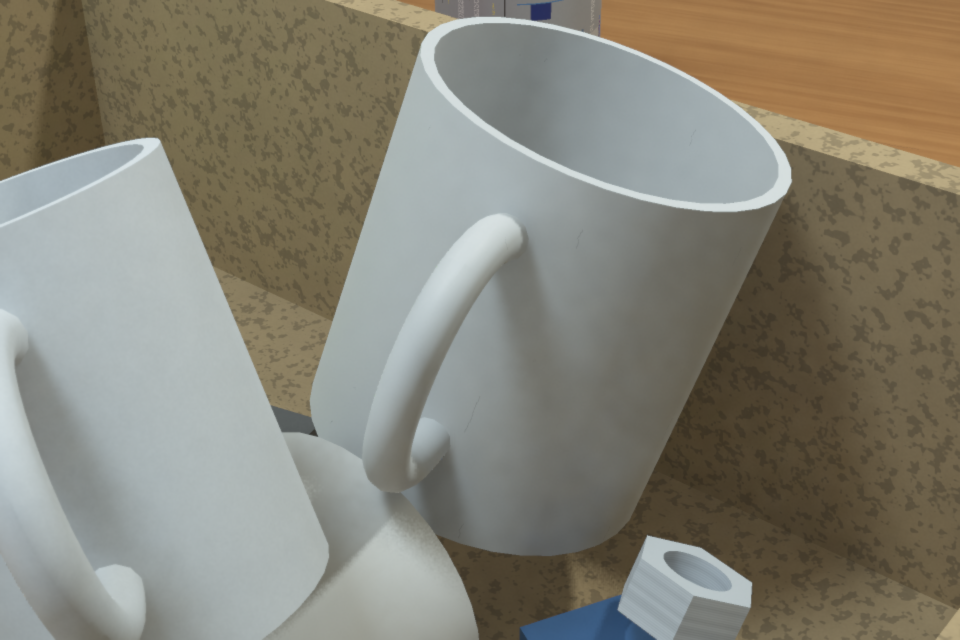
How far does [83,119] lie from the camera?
1.788 ft

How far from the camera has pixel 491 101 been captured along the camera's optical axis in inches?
14.66

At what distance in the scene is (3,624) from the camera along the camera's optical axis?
9.92 inches

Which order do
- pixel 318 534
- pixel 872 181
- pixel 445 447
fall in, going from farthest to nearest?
1. pixel 872 181
2. pixel 445 447
3. pixel 318 534

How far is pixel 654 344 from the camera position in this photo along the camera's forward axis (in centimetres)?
32.2

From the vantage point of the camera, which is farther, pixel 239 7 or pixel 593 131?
pixel 239 7

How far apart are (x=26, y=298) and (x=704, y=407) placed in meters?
0.232

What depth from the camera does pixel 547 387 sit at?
1.057 ft

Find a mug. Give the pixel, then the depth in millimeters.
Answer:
[567,293], 310 millimeters

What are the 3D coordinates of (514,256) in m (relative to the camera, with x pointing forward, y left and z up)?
(0.303, -0.007, 0.013)

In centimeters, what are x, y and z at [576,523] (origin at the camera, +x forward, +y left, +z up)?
(34.8, -2.2, -4.7)

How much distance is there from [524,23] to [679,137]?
0.156ft

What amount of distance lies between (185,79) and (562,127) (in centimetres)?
17.7

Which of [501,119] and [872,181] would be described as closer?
[872,181]

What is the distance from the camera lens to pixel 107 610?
216mm

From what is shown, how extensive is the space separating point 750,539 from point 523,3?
25.0 centimetres

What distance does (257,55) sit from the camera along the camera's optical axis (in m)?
0.478

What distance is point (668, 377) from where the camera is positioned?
1.092 feet
